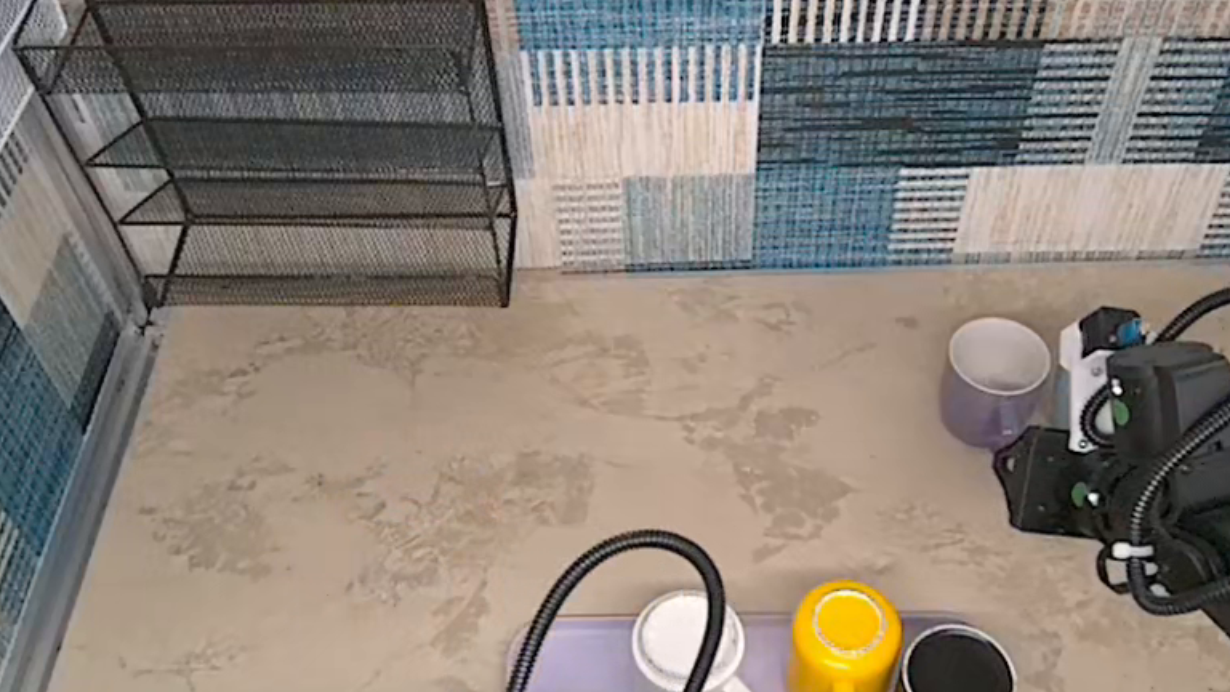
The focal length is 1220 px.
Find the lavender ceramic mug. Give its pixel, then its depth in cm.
(996, 370), 110.6 cm
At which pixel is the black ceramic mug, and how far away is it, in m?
(956, 683), 0.848 m
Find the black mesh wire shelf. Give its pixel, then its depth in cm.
(261, 124), 112.6 cm
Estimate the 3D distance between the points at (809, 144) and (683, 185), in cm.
12.8
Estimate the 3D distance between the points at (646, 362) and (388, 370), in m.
0.247
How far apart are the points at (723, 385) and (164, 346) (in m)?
0.559
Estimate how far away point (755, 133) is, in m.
1.151
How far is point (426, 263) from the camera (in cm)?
125.5
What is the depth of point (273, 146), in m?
1.134
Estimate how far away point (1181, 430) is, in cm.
64.4
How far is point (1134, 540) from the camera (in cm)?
64.2
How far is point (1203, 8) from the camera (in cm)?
105.2
